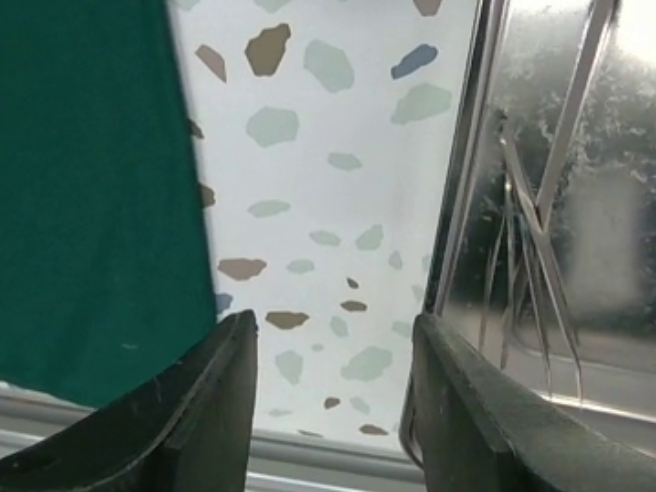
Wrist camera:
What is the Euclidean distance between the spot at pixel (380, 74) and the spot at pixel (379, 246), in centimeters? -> The spot at pixel (380, 74) and the spot at pixel (379, 246) sit about 6.9 centimeters from each other.
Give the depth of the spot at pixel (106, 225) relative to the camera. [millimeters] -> The z-distance from the camera to the spot at pixel (106, 225) is 287 millimeters.
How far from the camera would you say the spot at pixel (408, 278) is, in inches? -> The spot at pixel (408, 278) lies at roughly 10.8 inches from the camera.
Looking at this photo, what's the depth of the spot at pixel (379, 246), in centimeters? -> The depth of the spot at pixel (379, 246) is 26.6 centimeters.
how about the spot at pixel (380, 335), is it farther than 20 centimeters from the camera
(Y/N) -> Y.
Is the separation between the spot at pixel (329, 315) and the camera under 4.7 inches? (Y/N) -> N.
